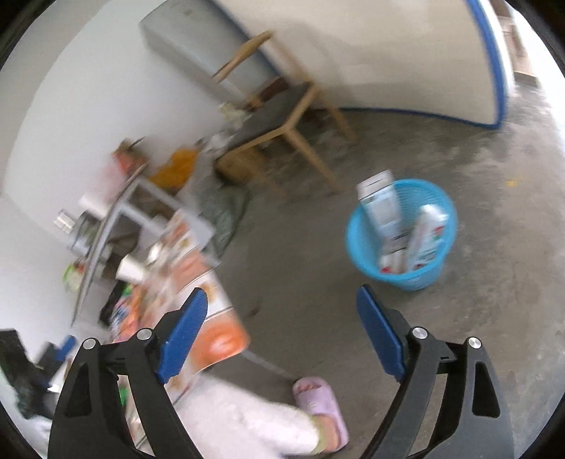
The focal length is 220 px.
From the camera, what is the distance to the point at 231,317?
10.53 inches

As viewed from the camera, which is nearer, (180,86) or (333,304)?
(333,304)

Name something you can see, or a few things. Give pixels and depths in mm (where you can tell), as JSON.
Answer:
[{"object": "white bottle", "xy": [428, 231], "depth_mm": 367}, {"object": "milk carton", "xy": [380, 209], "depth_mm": 477}, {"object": "grey shelf table", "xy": [134, 213], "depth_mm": 934}, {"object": "blue plastic waste basket", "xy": [424, 279]}]

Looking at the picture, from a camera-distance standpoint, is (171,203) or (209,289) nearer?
(209,289)

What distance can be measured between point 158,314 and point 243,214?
1084 mm

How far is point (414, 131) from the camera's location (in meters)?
0.778

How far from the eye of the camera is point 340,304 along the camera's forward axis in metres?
0.662

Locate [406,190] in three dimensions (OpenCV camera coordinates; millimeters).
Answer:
(317, -109, 468)

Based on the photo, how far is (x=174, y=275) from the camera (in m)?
0.401

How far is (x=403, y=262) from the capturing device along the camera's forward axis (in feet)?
1.574

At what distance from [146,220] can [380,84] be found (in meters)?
1.387

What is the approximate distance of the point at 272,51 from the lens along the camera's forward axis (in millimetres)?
1154

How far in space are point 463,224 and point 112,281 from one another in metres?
2.577

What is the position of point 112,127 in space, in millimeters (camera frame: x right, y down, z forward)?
(-1706, -1087, 1534)

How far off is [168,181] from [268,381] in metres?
1.721

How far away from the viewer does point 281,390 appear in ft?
1.996

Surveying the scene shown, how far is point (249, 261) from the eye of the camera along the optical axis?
110.1cm

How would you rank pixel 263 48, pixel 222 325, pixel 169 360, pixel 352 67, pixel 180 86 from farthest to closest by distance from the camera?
1. pixel 180 86
2. pixel 263 48
3. pixel 352 67
4. pixel 222 325
5. pixel 169 360
